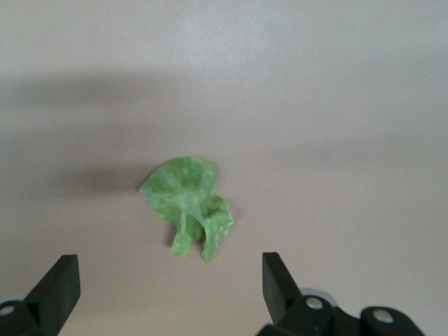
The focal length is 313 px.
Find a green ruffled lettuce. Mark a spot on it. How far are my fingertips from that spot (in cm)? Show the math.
Where the fingertips would meet: at (171, 257), depth ≈ 16.4 cm
Green ruffled lettuce: at (190, 207), depth ≈ 33.3 cm
Forward = object depth − fingertip depth = 33.3 − 16.4 = 16.9 cm
Right of the fingertips ≈ 0.9 cm
Down from the fingertips ≈ 0.8 cm
Straight-line distance = √(forward² + right² + down²) = √(16.9² + 0.9² + 0.8²) = 16.9 cm
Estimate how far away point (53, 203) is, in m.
0.348
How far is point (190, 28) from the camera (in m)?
0.317
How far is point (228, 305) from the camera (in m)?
0.400
